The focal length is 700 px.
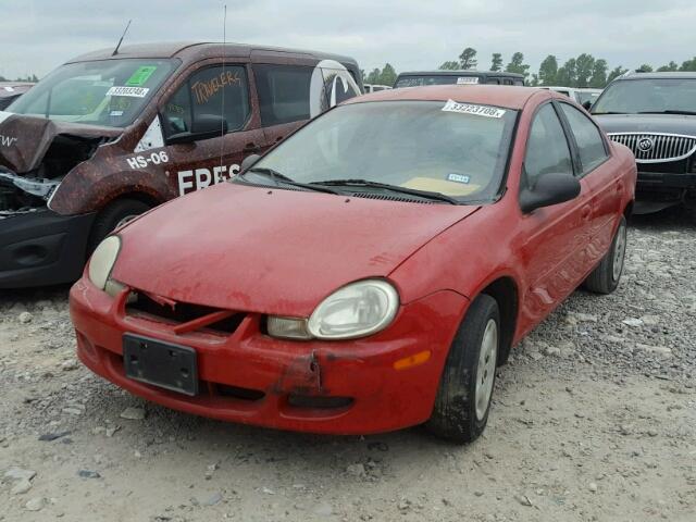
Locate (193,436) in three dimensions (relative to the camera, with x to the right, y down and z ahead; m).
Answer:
(-0.67, 0.76, 3.02)

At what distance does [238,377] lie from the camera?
2.53 meters

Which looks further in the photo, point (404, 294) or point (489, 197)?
point (489, 197)

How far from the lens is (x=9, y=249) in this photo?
14.3 feet

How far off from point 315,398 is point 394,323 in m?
0.42

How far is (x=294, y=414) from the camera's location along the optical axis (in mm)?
2584

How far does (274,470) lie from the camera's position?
279cm

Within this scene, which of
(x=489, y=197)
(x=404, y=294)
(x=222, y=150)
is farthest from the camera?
(x=222, y=150)

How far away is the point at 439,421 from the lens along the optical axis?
286 cm

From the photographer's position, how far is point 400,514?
254 cm

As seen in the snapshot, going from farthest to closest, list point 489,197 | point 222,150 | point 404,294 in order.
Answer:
point 222,150 > point 489,197 > point 404,294

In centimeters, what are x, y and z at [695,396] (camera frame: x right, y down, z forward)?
(179, 70, 360)

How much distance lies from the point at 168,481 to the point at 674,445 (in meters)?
2.17

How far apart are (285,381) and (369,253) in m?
0.59

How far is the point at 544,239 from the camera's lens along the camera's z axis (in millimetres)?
3480

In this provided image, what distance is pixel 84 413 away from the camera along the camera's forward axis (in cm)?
320

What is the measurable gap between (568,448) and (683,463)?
467 mm

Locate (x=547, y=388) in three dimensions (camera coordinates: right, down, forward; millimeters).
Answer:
(1036, 664, 3637)

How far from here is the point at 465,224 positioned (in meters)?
2.97

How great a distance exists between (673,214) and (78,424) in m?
7.66

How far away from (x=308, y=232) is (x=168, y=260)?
58cm

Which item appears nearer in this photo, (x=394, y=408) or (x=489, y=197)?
(x=394, y=408)

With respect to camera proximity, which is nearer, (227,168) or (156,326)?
(156,326)
